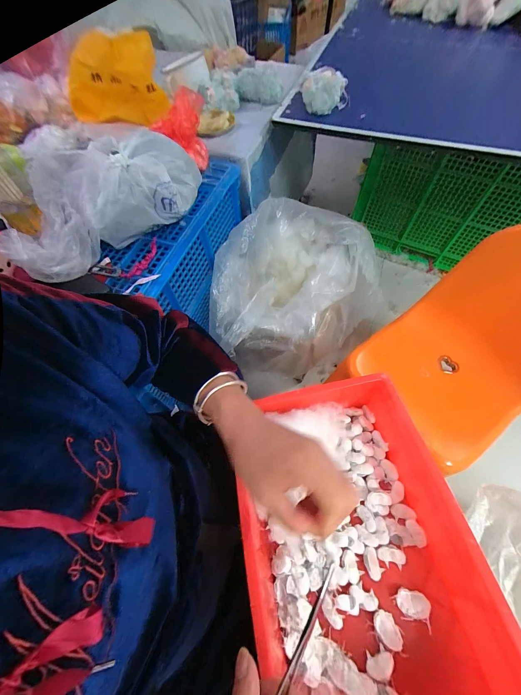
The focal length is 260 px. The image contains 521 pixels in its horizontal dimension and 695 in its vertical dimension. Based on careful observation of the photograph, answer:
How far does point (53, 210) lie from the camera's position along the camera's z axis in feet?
1.469

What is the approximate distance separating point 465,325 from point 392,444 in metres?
0.406

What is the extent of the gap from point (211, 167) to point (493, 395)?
82.5 cm

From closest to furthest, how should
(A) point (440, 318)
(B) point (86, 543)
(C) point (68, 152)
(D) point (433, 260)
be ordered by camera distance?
(B) point (86, 543) < (C) point (68, 152) < (A) point (440, 318) < (D) point (433, 260)

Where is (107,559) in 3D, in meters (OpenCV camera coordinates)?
(-0.125, 0.173, 0.214)

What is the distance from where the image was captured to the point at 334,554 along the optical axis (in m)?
0.219

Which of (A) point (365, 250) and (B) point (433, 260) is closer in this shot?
(A) point (365, 250)

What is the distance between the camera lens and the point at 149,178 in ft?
1.498

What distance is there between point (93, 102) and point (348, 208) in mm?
1245

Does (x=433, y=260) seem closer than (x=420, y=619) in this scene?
No

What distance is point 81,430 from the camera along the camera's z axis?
229 millimetres

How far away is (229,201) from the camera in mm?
672

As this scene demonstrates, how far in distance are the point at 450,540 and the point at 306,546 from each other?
0.181m

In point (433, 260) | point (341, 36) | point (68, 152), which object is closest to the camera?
point (68, 152)

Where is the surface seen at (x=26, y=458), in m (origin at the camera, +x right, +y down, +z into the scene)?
(-0.166, 0.079, 0.186)

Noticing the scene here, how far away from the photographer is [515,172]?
81.2 centimetres

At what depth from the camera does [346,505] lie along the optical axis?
20.6 cm

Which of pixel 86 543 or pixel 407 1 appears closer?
pixel 86 543

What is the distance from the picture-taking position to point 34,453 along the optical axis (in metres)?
0.191

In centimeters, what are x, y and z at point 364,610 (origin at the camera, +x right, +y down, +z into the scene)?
(12.7, 32.0, 32.0)

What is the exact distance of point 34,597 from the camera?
0.571ft

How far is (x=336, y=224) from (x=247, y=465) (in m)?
0.719

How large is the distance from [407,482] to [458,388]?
0.369 m
